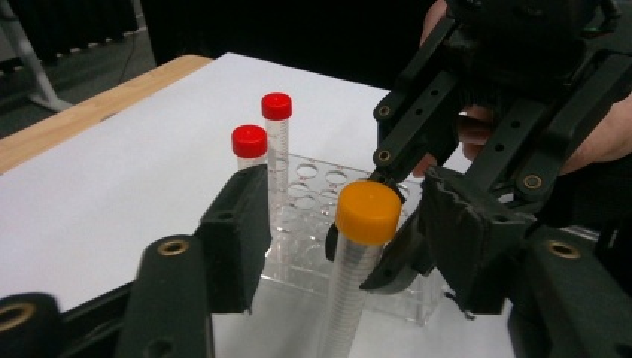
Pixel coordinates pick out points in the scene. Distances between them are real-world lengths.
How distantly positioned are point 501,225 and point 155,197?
0.319 meters

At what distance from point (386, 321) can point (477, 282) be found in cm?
18.9

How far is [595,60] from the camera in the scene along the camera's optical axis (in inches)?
4.45

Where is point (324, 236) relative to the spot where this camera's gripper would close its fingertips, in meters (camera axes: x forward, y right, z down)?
(0.097, -0.004, 0.030)

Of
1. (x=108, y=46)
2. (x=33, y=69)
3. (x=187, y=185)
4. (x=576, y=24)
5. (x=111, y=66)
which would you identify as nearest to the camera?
(x=576, y=24)

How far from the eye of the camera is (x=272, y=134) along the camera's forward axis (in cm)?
23.1

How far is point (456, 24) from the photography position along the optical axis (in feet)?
0.473

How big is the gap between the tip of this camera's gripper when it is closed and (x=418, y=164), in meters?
0.062

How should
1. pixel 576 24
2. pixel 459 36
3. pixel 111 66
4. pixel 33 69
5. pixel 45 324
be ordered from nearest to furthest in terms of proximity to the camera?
pixel 45 324, pixel 576 24, pixel 459 36, pixel 33 69, pixel 111 66

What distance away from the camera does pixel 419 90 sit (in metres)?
0.149

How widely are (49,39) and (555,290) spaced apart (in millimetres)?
2531

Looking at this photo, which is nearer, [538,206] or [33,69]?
[538,206]

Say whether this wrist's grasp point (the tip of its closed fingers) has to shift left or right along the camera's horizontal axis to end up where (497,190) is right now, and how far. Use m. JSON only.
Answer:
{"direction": "right", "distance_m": 0.053}

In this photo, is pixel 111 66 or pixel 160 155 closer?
pixel 160 155

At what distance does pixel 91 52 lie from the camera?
2061mm

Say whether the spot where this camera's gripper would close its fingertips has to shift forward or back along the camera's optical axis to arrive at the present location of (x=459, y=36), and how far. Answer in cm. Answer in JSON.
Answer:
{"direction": "forward", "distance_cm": 2.5}

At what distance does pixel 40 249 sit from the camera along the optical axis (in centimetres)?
26.5

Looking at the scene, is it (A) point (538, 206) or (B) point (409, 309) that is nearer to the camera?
(A) point (538, 206)

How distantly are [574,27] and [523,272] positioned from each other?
0.091 metres

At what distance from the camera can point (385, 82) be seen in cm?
101.7

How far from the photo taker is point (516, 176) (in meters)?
0.112

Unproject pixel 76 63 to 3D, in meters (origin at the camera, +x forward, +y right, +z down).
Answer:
(1.937, -1.444, -0.700)

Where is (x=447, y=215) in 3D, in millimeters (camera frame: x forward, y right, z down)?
(81, 33, 9)

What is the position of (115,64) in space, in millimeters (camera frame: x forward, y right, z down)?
(1951, -1218, -696)

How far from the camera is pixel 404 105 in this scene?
146 mm

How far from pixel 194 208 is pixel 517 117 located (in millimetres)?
276

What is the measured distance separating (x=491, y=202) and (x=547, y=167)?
0.051 metres
